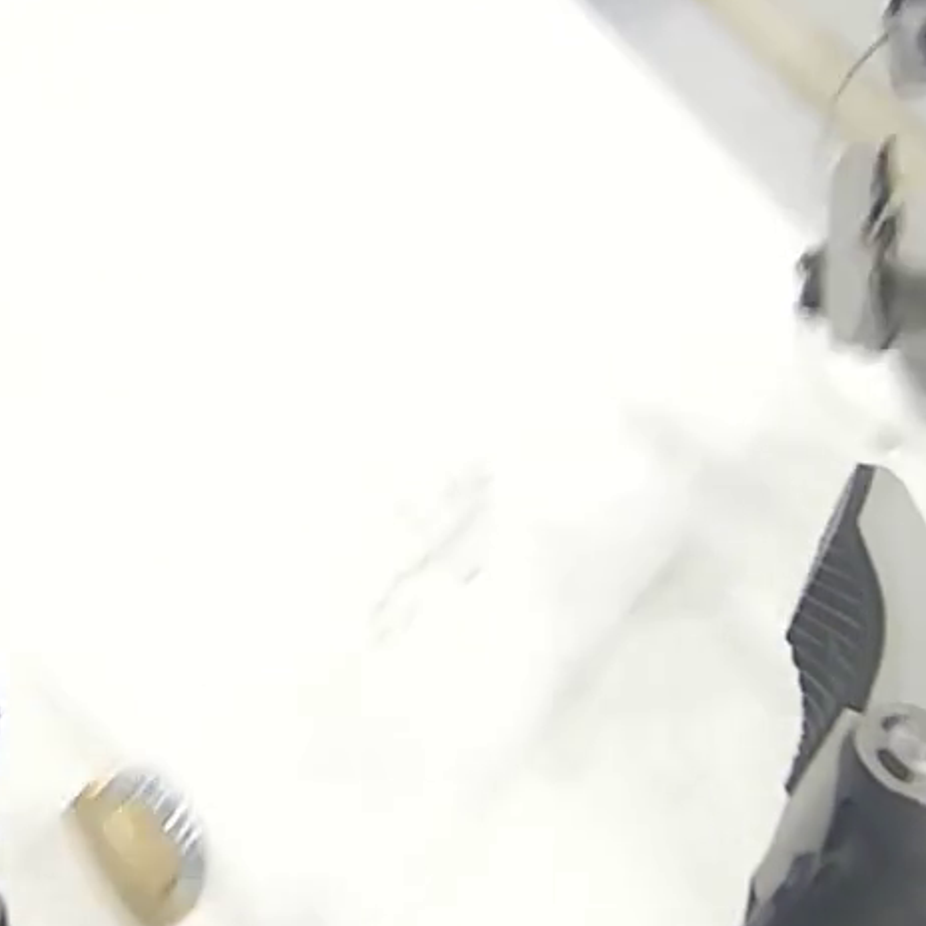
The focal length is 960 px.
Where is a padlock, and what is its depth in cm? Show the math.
Position in the image: (134, 839)
Edge pixels: (110, 775), (186, 917)
Size in pixels = √((186 - 110)² + (917 - 775)²) = 161 px
Real size ≈ 4.6 cm
Distance from the camera = focal length · real size / size in pixels = 960 · 4.6 / 161 = 27.4 cm
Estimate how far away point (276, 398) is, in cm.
40.0
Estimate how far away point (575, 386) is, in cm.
49.7
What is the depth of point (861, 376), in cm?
65.0
